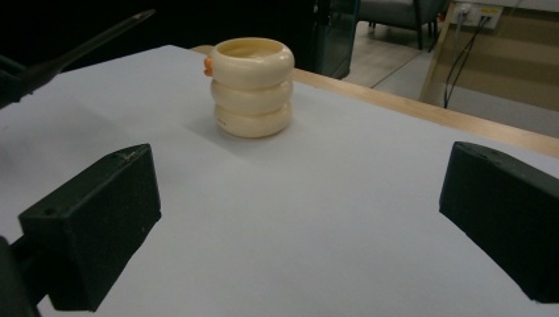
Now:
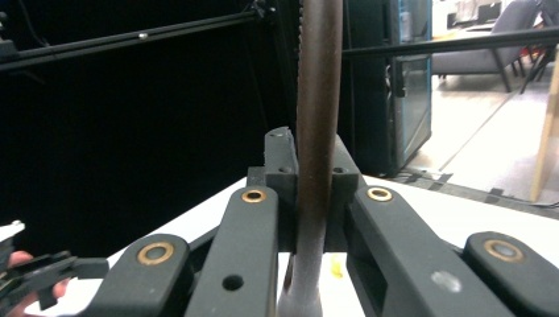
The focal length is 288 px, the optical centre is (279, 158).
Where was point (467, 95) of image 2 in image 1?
[387, 46]
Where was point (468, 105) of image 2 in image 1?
[386, 54]
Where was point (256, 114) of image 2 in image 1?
[180, 16]
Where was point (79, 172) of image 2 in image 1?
out of view
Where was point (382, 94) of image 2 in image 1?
[310, 20]
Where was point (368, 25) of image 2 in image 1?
out of view
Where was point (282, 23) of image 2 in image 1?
out of view
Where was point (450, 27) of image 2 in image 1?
out of view
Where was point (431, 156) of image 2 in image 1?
hidden
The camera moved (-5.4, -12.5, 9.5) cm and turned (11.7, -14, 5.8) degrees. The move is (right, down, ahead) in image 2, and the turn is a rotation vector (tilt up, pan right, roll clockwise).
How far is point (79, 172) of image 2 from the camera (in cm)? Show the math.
Match in image 1: out of view, so can't triangulate
Estimated depth ≈ 102.3 cm
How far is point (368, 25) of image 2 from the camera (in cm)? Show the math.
Match in image 1: out of view, so can't triangulate
Estimated depth ≈ 128.1 cm
